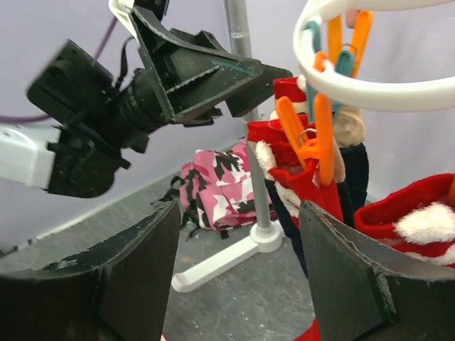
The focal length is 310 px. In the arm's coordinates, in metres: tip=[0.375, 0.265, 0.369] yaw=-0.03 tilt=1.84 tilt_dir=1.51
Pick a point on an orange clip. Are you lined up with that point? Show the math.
Orange clip: at (366, 14)
Where the gripper would land if it went straight down: below the image
Error right in the image: about 0.090 m
Error up in the image: about 0.107 m
Image right, in the arm's axes = (cos(yaw), sin(yaw)) = (cos(-0.03), sin(-0.03)) = (1.000, -0.030)
Image up, in the arm's axes = (-sin(yaw), cos(yaw)) = (0.030, 1.000)
Move = error right * image right + error up * image up = 0.090 * (1.000, -0.030) + 0.107 * (0.030, 1.000) = (0.093, 0.104) m
New position = tip + move = (0.375, 0.265) + (0.093, 0.104) = (0.468, 0.369) m
Length of the move = sqrt(0.093^2 + 0.104^2) = 0.140 m
Lined up (within 0.02 m)? 0.140 >= 0.02, so no
